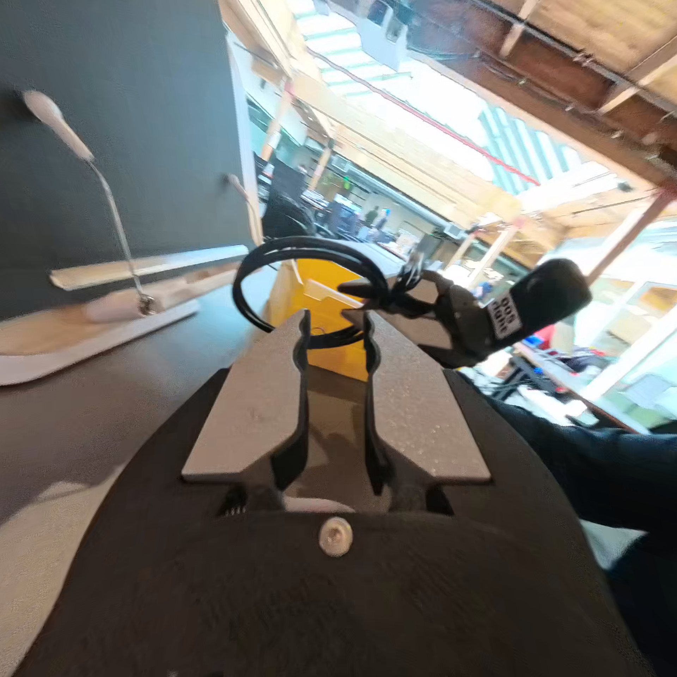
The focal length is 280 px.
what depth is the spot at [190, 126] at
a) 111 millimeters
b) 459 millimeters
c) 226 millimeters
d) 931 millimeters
c
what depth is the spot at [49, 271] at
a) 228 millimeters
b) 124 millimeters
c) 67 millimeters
b
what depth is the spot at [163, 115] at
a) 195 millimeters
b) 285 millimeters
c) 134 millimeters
a
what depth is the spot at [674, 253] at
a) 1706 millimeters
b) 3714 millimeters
b
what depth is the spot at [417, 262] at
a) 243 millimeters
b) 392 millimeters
a
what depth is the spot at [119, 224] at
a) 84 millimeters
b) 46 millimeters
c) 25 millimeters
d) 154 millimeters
d
